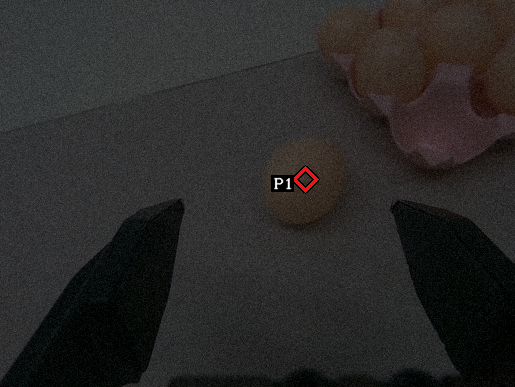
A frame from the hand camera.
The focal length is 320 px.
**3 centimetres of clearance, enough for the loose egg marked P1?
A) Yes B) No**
B

